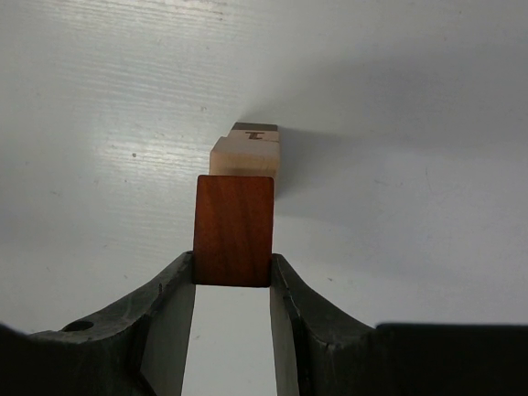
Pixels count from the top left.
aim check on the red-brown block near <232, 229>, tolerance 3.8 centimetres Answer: yes
